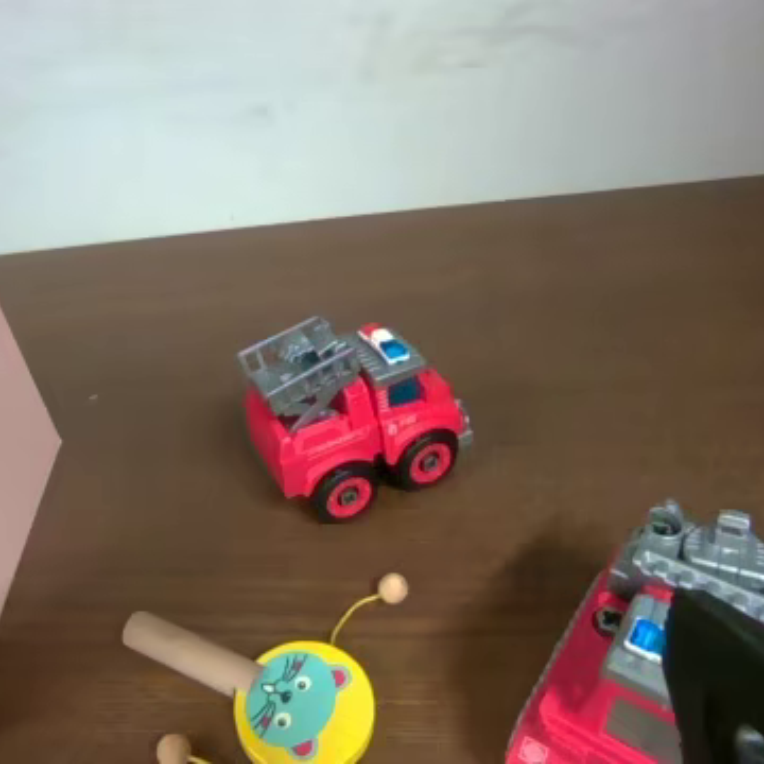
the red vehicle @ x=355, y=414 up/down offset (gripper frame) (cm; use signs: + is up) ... -6.8
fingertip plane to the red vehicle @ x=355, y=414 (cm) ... 19.6
